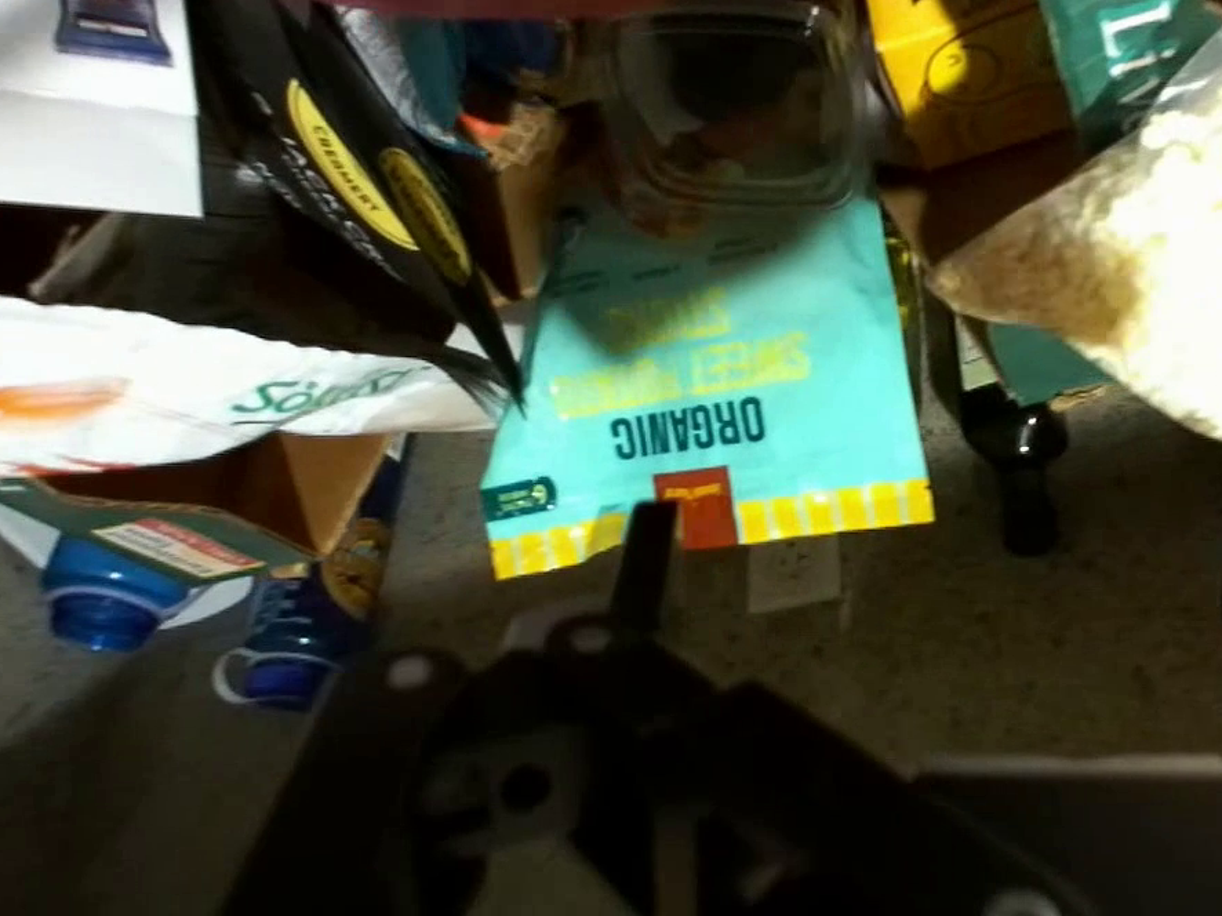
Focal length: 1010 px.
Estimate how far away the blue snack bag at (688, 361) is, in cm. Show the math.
Physical size ≈ 15.7 cm
Edges: (672, 235), (713, 546)
Apparent size = √((713 − 672)² + (546 − 235)²) = 314 px
Depth = focal length × physical size ÷ apparent size = 1010 × 15.7 ÷ 314 = 50.5 cm
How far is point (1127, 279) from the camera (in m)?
0.272
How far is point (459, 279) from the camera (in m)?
0.494
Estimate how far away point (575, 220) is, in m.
0.531
